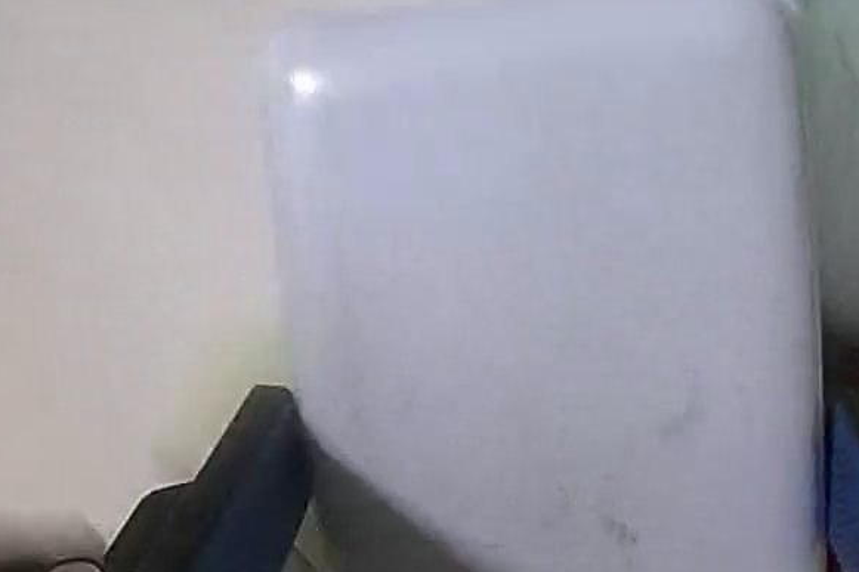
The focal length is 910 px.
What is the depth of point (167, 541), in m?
0.08
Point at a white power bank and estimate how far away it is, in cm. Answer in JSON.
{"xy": [564, 411], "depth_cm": 9.8}
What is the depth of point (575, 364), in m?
0.10
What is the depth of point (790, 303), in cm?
9.7
